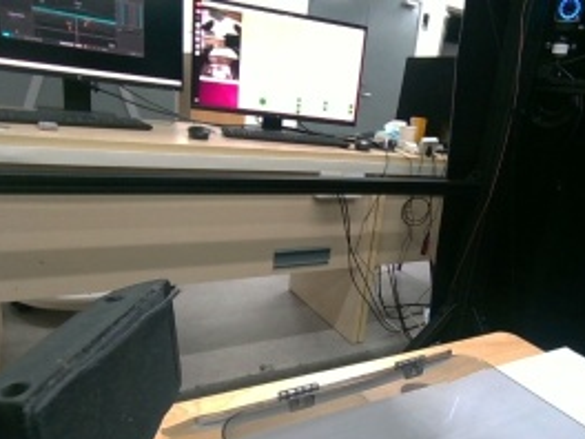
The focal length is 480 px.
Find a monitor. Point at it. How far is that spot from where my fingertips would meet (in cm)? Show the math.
Where the fingertips would meet: pixel (402, 293), depth ~ 11.2 cm
Monitor: pixel (275, 60), depth ~ 166.6 cm
Ahead = object depth - fingertip depth = 166.6 - 11.2 = 155.4 cm
Right of the fingertips ~ -29.1 cm
Down from the fingertips ~ -71.6 cm
Total distance = sqrt(ahead**2 + right**2 + down**2) = sqrt(155.4**2 + (-29.1)**2 + (-71.6)**2) = 173.6 cm
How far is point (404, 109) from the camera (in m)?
2.169
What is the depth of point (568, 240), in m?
1.486
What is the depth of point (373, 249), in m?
1.745
